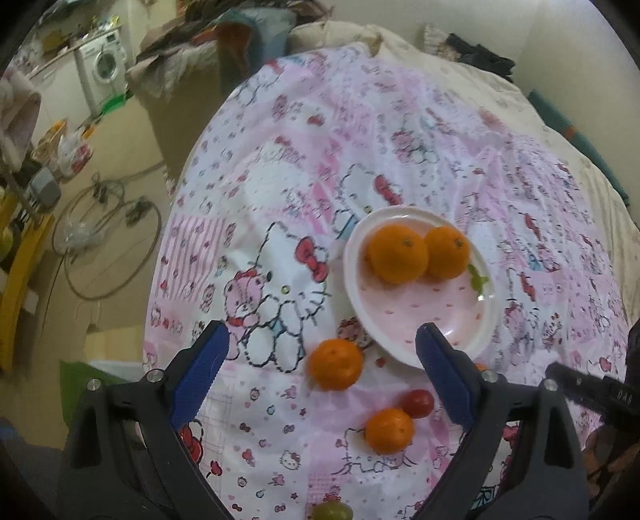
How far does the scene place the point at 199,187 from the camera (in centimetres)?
27.5

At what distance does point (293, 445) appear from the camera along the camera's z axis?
157mm

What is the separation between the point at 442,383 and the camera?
0.075 metres

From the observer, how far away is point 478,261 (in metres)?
0.274

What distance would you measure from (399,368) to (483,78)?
4.600 ft

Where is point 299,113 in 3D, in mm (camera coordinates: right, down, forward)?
(-36, -229, 348)

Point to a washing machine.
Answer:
(105, 67)

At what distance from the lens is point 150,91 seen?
1.376 feet

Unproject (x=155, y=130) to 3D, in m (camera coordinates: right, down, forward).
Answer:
(-0.559, -0.424, 0.607)

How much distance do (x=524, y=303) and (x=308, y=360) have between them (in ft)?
0.995

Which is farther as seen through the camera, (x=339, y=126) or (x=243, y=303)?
(x=339, y=126)

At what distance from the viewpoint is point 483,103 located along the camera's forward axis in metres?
0.703

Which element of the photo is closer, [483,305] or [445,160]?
[483,305]

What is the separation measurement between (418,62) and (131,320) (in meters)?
1.283

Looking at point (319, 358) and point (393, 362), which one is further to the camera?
point (393, 362)

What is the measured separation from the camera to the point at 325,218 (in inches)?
10.87

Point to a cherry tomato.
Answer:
(418, 403)

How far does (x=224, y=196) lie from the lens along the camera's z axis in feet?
0.908

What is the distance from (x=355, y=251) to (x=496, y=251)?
23.5 centimetres

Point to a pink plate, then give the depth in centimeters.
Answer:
[419,315], 24.8 centimeters
